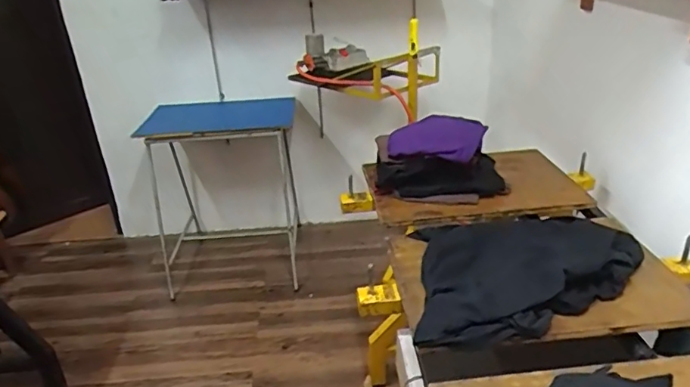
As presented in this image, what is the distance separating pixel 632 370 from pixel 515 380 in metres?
0.198

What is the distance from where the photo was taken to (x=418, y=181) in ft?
5.063

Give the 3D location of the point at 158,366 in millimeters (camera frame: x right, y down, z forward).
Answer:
(-763, 711, 2220)

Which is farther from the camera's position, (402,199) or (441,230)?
(402,199)

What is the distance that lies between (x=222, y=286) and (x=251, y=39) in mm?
1279

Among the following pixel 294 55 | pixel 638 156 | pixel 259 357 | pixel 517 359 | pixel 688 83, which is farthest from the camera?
pixel 294 55

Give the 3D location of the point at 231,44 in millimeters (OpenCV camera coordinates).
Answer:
(-576, -753, 2746)

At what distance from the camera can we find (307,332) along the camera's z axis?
237.6 cm

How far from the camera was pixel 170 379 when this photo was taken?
6.932ft

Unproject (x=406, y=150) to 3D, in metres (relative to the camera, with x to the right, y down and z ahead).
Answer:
(0.172, -0.120, 1.517)

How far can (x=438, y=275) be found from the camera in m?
1.193

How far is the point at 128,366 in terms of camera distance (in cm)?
224.2

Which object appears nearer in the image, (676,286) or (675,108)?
(676,286)

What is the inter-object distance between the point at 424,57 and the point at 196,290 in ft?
5.156

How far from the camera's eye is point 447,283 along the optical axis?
1.153 meters

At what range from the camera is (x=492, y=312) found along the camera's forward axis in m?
1.066

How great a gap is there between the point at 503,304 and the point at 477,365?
0.130m

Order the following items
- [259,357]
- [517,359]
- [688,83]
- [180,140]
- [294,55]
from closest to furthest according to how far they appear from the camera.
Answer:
1. [517,359]
2. [688,83]
3. [259,357]
4. [180,140]
5. [294,55]

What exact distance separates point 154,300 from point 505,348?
6.359 feet

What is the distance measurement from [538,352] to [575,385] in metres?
0.193

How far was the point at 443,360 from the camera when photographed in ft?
3.424

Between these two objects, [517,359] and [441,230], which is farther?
[441,230]

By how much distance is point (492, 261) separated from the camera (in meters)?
1.245
